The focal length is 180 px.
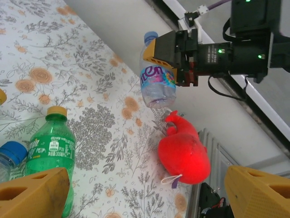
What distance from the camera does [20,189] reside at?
0.071 meters

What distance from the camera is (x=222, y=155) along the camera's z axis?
65.4cm

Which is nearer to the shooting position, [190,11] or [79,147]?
[79,147]

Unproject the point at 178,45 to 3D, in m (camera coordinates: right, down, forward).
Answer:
(0.060, -0.105, 0.297)

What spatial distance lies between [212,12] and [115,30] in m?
0.334

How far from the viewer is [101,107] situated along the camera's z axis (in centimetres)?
40.5

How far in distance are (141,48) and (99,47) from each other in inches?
7.31

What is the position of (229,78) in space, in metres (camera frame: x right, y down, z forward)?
(0.286, -0.103, 0.587)

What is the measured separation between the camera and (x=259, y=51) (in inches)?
10.38

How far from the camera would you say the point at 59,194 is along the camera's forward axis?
0.282ft

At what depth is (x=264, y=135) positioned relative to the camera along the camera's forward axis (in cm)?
65.7

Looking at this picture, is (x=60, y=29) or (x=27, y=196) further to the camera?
(x=60, y=29)

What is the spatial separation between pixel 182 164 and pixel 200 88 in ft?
1.169

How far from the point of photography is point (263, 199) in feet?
0.212

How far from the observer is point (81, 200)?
27.7cm

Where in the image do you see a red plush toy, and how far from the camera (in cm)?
[186, 152], 37.5 cm

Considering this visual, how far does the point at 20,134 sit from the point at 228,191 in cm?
29.5

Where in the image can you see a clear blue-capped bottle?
(156, 83)

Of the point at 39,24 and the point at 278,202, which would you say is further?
the point at 39,24
